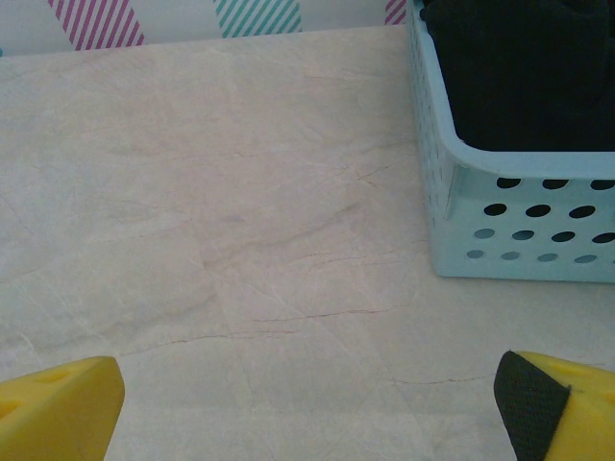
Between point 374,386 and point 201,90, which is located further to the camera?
point 201,90

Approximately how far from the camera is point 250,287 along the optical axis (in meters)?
0.20

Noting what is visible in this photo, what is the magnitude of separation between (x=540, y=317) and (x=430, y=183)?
3.10 inches

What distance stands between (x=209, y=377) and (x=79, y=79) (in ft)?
1.15

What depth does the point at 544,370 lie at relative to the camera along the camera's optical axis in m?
0.08

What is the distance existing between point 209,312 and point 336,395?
7.3 cm

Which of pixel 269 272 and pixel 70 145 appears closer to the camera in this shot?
pixel 269 272

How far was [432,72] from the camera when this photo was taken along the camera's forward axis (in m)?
0.15

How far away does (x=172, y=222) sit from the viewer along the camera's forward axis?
23.1cm

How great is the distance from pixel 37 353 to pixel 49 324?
0.62 inches

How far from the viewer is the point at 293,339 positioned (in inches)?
6.86

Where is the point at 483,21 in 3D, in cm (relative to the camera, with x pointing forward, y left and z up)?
(15.7, -7.6, 8.8)

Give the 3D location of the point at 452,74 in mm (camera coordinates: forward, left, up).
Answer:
(165, -66, 69)

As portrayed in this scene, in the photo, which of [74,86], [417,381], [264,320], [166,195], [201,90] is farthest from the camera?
[74,86]

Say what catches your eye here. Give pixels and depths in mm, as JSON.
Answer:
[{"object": "basket", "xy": [500, 240], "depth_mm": 155}, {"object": "dark cloth", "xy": [524, 67], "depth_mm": 151}]

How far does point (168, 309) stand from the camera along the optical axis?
192 millimetres

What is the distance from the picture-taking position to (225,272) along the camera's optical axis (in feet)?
0.67

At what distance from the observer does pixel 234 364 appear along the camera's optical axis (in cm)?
16.9
